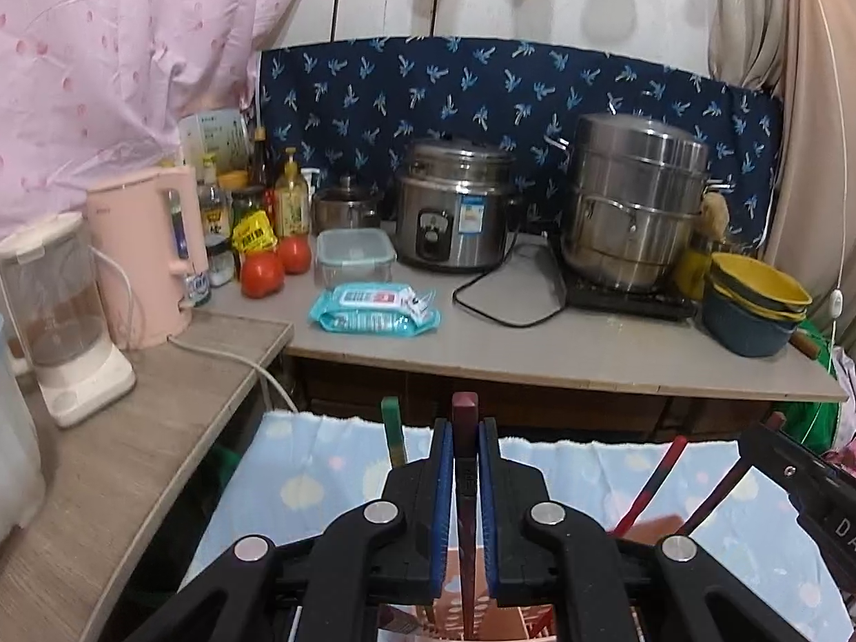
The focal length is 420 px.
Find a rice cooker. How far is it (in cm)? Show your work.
Position in the image: (453, 209)
Endpoints: (446, 271), (458, 144)
Size in the image = √((458 - 446)² + (271 - 144)²) = 128 px
Real size ≈ 25.6 cm
Distance = focal length × real size / size in the image = 420 × 25.6 / 128 = 84.0 cm
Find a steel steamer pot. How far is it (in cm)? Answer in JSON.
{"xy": [637, 209], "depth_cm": 69.5}
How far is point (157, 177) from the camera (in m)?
0.435
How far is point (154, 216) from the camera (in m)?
0.452
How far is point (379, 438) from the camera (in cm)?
47.5
